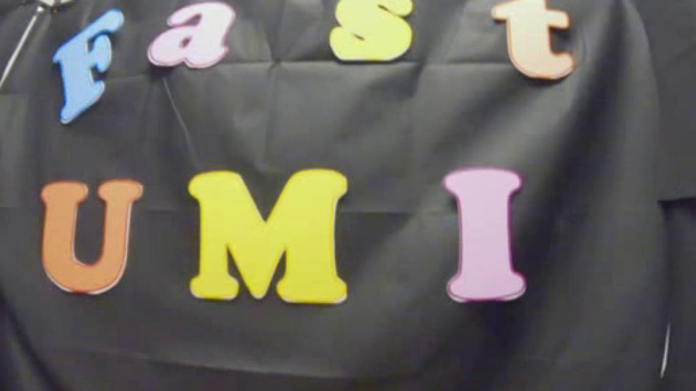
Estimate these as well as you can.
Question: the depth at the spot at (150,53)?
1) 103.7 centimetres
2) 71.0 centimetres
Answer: 1) 103.7 centimetres

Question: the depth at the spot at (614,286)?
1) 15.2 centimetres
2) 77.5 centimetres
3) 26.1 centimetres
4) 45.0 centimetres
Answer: 2) 77.5 centimetres

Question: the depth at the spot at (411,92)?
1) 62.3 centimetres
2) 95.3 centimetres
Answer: 2) 95.3 centimetres

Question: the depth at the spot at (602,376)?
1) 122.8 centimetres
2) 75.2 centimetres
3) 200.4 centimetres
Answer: 2) 75.2 centimetres

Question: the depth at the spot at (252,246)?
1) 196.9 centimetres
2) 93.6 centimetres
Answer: 2) 93.6 centimetres

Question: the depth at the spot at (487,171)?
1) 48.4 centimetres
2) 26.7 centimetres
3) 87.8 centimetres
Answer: 3) 87.8 centimetres

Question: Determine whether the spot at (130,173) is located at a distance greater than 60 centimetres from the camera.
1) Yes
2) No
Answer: 1) Yes

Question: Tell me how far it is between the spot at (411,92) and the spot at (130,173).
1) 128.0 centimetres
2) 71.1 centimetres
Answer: 2) 71.1 centimetres

